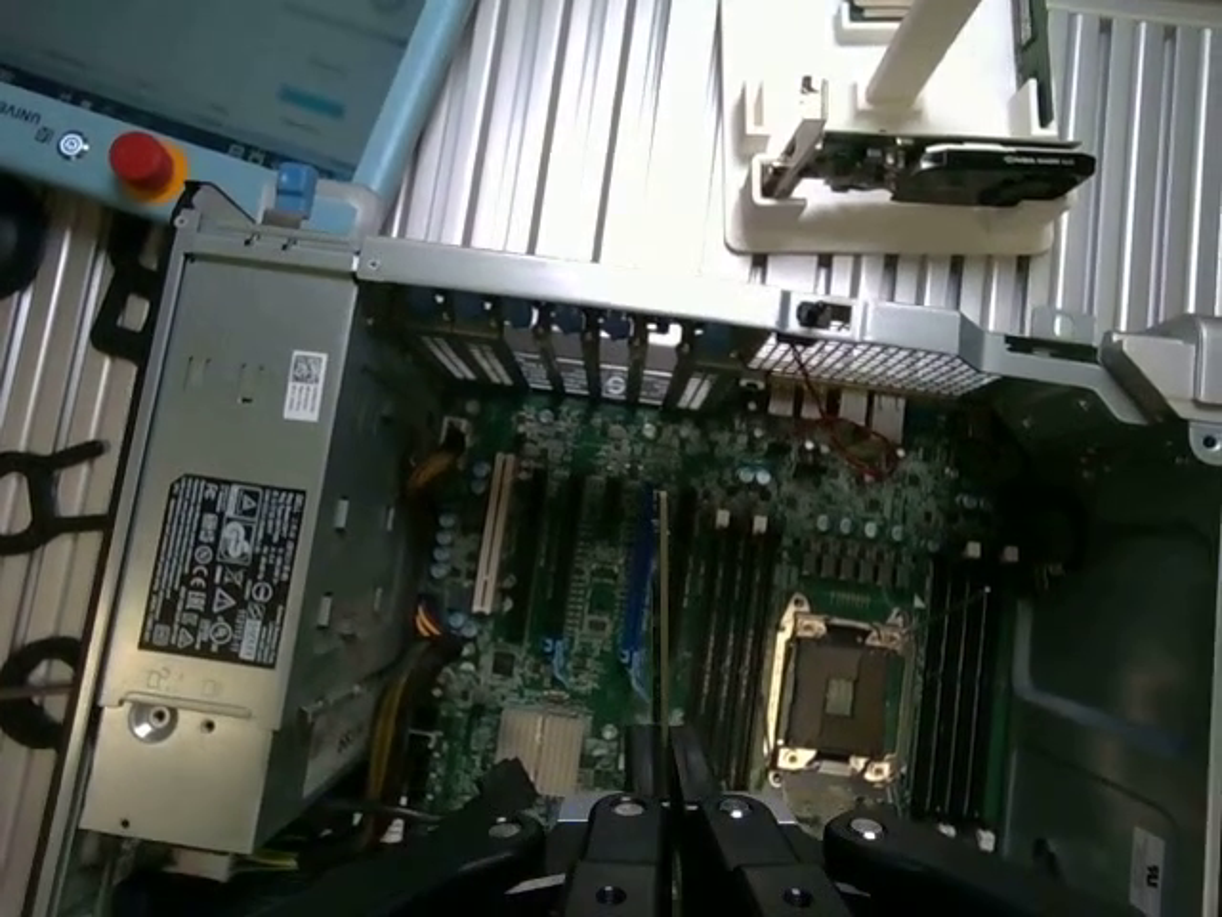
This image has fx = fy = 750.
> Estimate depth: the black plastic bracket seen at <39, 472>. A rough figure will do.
roughly 441 mm
